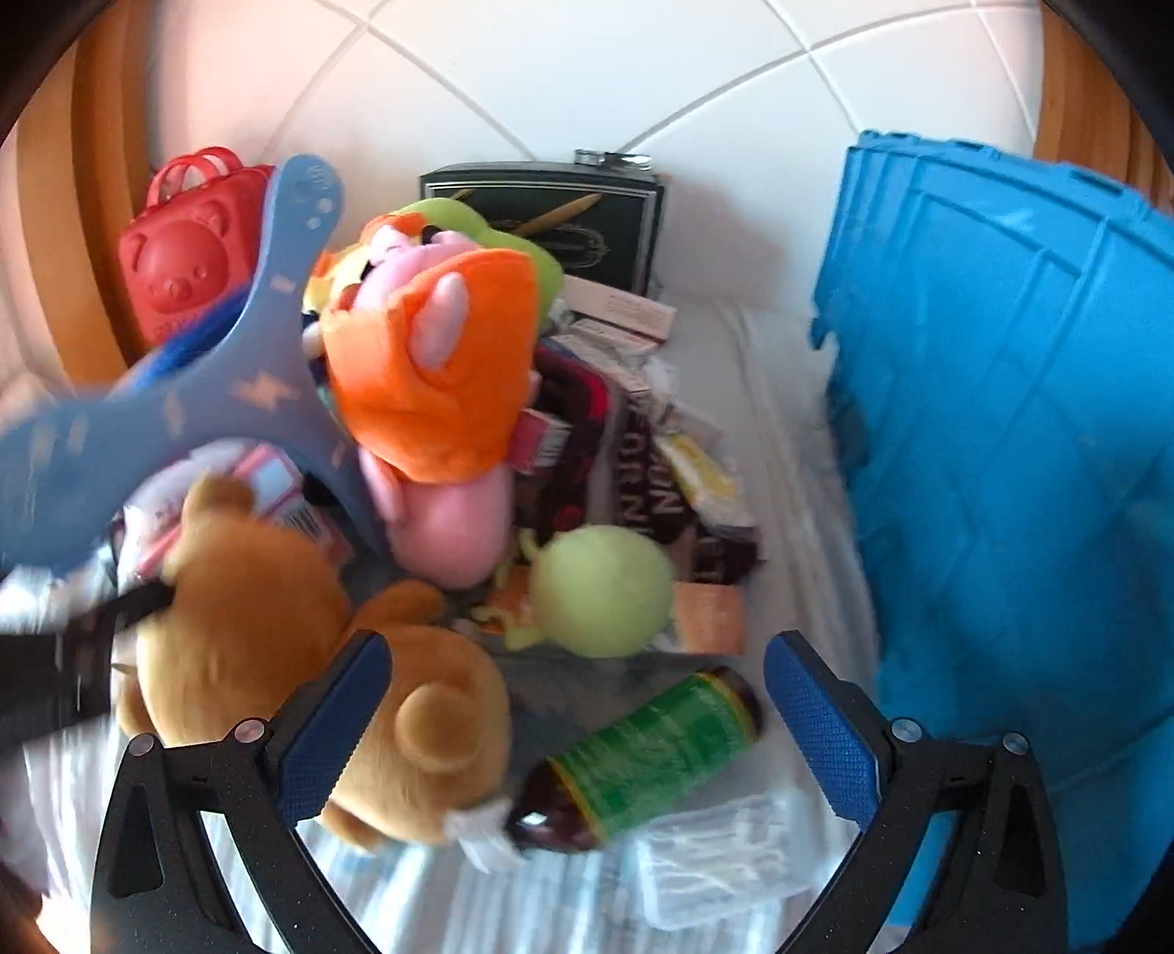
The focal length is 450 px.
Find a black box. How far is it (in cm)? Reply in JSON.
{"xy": [544, 205], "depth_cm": 41.9}
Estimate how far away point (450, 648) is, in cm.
15.5
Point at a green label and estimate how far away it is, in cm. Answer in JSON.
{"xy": [645, 755], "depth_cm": 17.0}
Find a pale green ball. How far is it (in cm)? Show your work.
Location: (599, 588)
Opposite edges: (529, 591), (673, 591)
Apparent span = 673 - 529 = 144 px
True span ≈ 6.7 cm
Distance from the camera = focal length × true span / apparent span = 450 × 6.7 / 144 = 20.9 cm
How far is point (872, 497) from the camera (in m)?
0.210
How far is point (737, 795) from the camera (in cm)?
19.3
